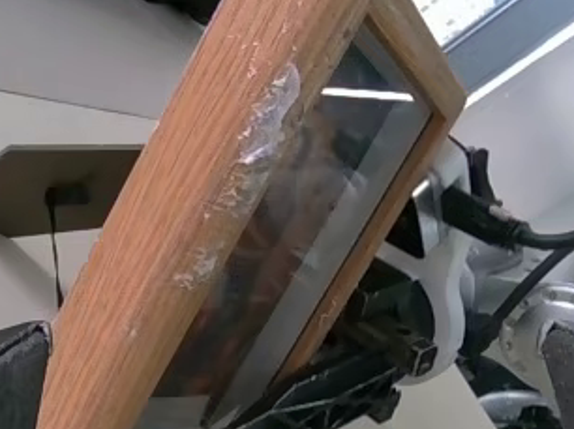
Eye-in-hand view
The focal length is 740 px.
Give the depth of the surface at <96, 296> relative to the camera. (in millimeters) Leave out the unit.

177

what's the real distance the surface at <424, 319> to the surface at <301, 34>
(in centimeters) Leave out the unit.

16.4

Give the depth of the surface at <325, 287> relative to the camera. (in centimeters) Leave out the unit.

26.5

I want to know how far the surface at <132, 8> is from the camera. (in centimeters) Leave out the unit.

54.9

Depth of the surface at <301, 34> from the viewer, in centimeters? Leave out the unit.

17.1

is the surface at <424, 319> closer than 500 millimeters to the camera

yes

